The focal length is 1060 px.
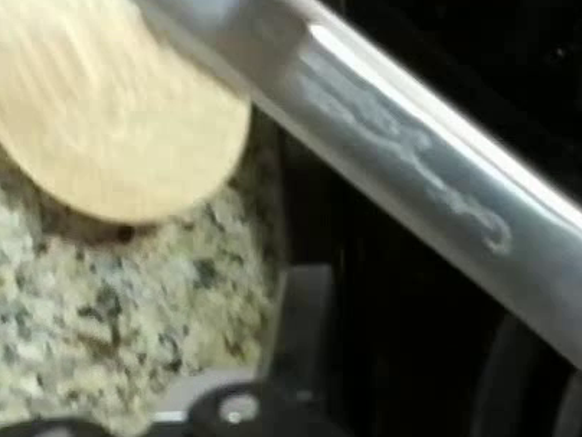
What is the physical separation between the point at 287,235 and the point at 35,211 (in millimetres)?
106

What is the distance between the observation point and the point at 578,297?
0.192 meters

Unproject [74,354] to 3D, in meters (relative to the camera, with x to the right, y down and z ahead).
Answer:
(-0.074, 0.047, 0.380)

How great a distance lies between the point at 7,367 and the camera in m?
0.383

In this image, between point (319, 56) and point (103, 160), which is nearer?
point (319, 56)

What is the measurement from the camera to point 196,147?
243 millimetres

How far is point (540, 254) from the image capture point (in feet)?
0.622

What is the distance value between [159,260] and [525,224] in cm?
20.2

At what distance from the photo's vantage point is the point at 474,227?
0.188m

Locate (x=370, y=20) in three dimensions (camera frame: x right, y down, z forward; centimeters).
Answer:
(2.3, -5.5, 29.2)

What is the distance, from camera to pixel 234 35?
18.4 cm

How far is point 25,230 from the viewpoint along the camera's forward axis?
0.372 metres

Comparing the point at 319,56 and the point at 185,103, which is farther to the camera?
the point at 185,103

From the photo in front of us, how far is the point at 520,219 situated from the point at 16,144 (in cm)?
11.8

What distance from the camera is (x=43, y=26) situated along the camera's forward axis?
243 mm

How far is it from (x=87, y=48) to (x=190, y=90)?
25 millimetres

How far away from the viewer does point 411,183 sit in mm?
187

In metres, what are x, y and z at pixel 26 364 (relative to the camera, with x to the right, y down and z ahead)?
(-0.090, 0.050, 0.382)

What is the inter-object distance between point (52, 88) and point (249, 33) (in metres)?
0.077

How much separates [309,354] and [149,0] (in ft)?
0.266
